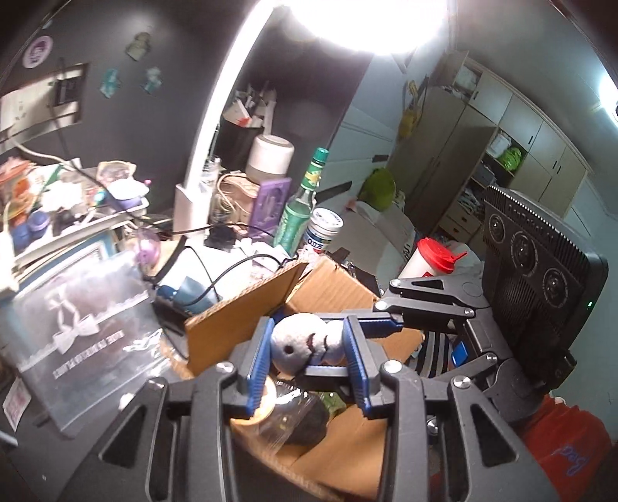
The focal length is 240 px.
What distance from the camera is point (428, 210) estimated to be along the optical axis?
2400mm

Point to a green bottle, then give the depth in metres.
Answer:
[303,200], 0.409 metres

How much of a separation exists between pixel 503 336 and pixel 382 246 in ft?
3.140

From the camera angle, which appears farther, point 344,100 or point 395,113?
point 395,113

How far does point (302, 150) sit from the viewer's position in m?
0.495

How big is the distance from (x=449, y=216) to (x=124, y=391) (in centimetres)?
292.1

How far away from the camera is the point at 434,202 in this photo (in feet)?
7.631

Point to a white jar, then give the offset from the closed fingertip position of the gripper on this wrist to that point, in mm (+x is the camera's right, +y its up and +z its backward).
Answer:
[270,154], offset (-74, 248, -309)

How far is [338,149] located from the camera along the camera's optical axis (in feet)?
2.617

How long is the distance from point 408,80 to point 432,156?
1113mm

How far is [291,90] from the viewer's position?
434mm

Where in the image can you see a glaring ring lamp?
(222,85)

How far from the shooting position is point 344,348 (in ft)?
0.360

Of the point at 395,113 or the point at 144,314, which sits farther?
the point at 395,113

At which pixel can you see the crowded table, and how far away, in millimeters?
(216,254), 325 millimeters

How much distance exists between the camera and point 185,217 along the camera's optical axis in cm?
34.1

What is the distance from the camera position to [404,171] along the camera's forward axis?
2.346 m

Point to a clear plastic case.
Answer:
[82, 331]

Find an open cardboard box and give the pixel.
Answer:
[328,285]

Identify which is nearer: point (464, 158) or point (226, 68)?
point (226, 68)

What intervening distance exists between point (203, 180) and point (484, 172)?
109.44 inches

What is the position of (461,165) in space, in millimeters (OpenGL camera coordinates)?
(1627, 1015, -1980)

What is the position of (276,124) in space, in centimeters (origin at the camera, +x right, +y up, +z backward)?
(-7.6, 32.5, -49.4)
